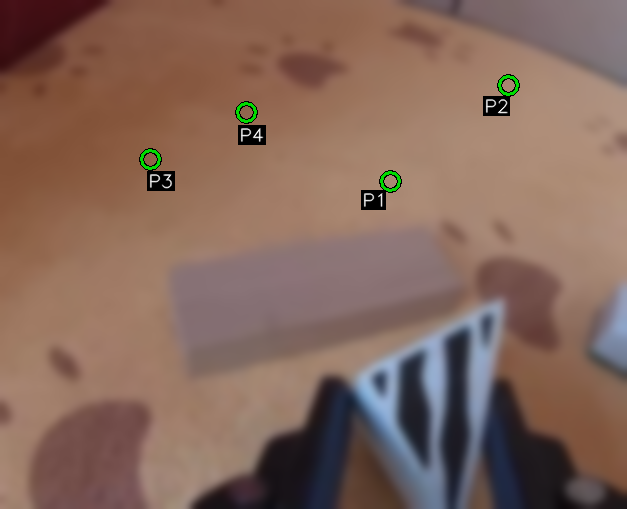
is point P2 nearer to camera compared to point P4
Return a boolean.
false

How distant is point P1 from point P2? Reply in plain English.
Around 156 mm.

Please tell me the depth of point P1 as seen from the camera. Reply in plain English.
Depth: 216 mm.

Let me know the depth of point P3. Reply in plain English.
About 201 mm from the camera.

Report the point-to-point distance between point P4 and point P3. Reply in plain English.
Looks like 56 mm.

